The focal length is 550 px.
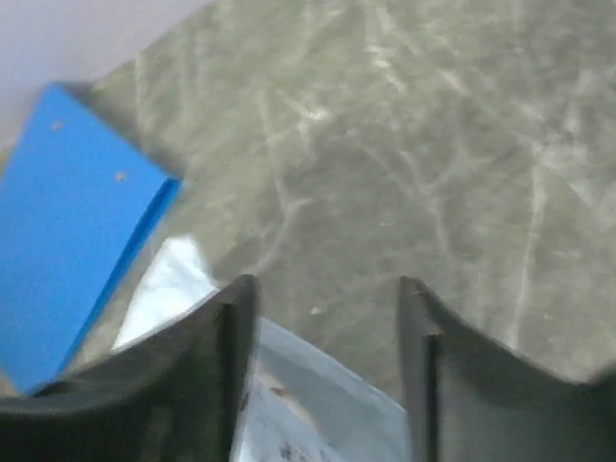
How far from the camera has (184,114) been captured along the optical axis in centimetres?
45.1

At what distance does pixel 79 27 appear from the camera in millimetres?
442

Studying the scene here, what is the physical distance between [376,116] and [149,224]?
19.8cm

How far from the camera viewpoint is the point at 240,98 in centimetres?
43.2

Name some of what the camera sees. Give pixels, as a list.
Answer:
- pillowcase (306, 428)

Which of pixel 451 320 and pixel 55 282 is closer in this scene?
pixel 451 320

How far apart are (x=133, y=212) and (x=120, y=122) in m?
0.093

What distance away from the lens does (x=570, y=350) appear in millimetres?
310

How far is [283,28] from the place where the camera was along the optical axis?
1.395ft

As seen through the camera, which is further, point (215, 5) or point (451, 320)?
point (215, 5)

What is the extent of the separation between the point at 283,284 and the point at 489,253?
0.470 feet

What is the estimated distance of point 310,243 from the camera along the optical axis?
38.9 centimetres

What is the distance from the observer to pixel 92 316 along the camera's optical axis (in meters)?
0.453

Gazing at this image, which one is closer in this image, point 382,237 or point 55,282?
point 382,237

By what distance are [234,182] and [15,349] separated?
0.243 m

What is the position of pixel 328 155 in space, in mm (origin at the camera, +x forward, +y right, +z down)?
(393, 15, -54)

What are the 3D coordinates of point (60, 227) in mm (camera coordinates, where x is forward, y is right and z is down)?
(471, -204, -3)

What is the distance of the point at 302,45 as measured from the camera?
41.6cm
